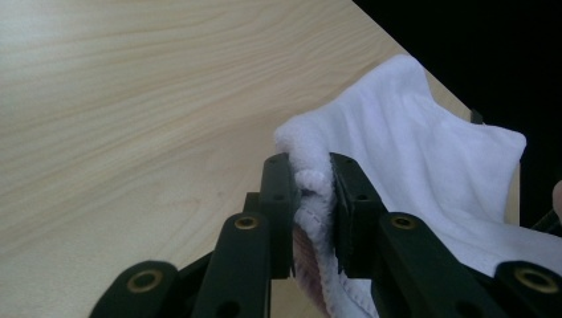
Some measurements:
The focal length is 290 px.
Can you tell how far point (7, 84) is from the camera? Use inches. 6.0 in.
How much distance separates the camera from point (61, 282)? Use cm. 12.0 cm.
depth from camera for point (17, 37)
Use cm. 17.0 cm.
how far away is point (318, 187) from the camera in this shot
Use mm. 94 mm.
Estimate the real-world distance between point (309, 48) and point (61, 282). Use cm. 29.6 cm.
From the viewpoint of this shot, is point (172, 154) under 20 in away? Yes.
